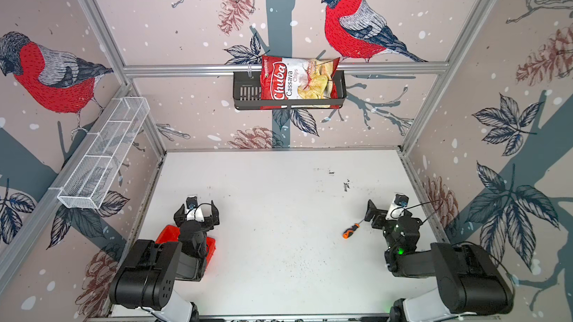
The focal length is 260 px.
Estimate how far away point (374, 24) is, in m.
0.86
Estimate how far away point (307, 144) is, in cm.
125.2
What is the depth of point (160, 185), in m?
1.12
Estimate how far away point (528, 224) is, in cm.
67.4
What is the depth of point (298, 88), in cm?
89.7
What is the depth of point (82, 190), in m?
0.70
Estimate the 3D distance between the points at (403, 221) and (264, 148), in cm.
73.3
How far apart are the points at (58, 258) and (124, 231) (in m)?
0.29
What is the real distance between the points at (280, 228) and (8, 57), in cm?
87.0
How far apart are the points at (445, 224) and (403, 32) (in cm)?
73.5
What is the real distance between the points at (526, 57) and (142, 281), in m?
1.04
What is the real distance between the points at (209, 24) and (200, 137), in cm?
50.6
